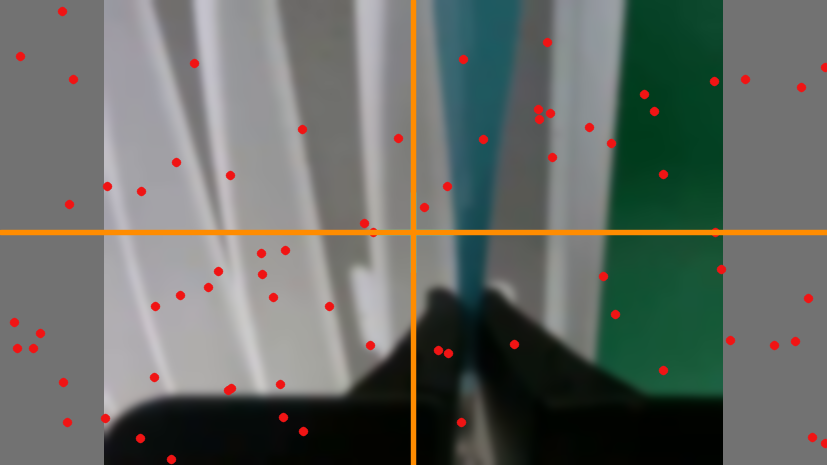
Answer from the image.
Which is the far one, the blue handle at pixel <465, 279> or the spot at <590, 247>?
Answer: spot at <590, 247>
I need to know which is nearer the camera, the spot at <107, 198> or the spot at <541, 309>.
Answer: spot at <541, 309>
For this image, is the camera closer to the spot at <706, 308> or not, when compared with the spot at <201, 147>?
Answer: Yes.
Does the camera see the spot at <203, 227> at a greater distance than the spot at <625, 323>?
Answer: Yes.
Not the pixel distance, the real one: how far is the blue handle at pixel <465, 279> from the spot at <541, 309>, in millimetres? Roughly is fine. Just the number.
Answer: 70
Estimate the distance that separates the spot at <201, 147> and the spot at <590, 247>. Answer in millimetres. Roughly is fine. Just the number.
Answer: 166
